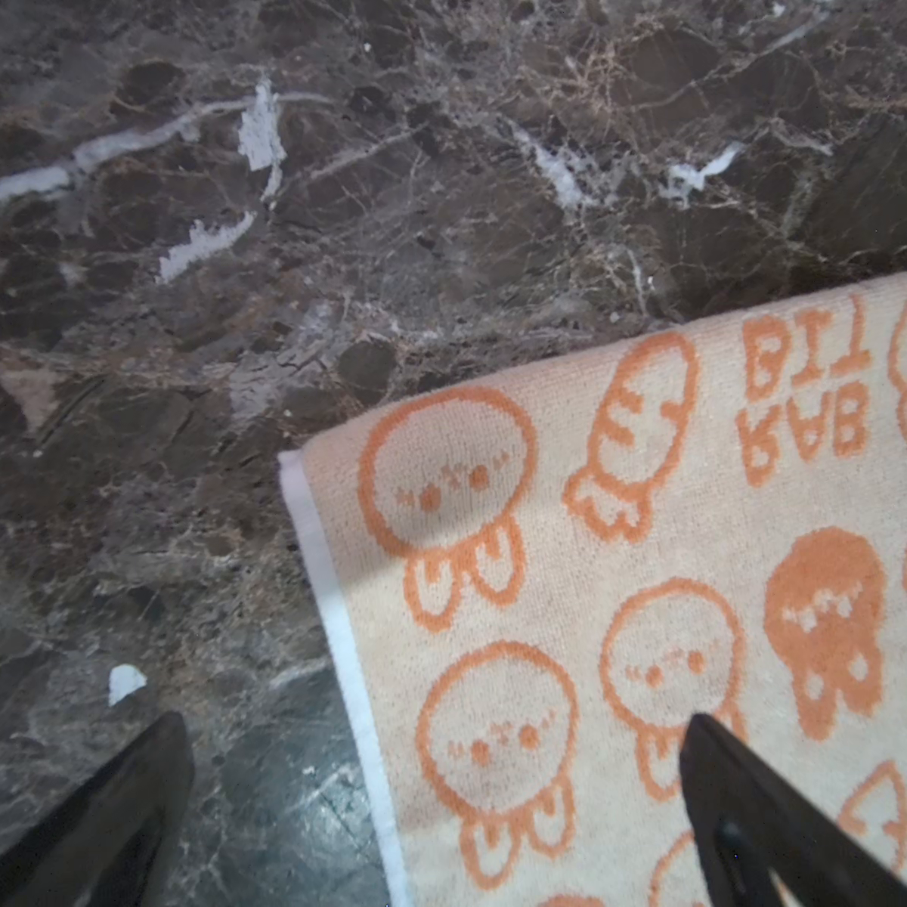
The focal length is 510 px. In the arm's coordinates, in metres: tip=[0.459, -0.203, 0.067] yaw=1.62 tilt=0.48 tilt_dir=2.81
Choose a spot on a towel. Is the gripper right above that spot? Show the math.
Towel: pixel (730, 518)
Spot straight below the gripper: (392, 644)
Error right in the picture ≈ 0.108 m
Error up in the picture ≈ 0.031 m
Picture right, in the arm's axes = (cos(yaw), sin(yaw)) = (cos(1.62), sin(1.62)) = (-0.049, 0.999)
Picture up, in the arm's axes = (-sin(yaw), cos(yaw)) = (-0.999, -0.049)
Move = error right × picture right + error up × picture up = 0.108 × (-0.049, 0.999) + 0.031 × (-0.999, -0.049) = (-0.036, 0.106) m
Goal = tip + move = (0.459, -0.203) + (-0.036, 0.106) = (0.423, -0.097) m
Length of the move = √((-0.036)² + 0.106²) = 0.112 m
Lined up (within 0.02 m)? 0.112 ≥ 0.02, so no
